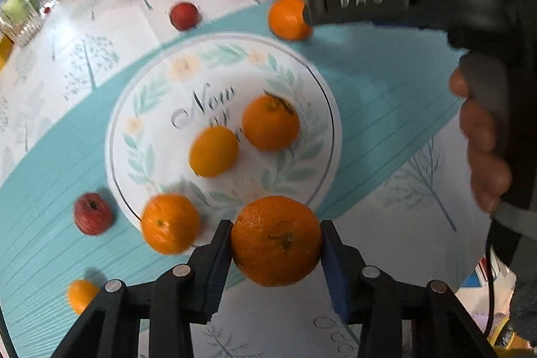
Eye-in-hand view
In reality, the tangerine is 4.1 centimeters wide.
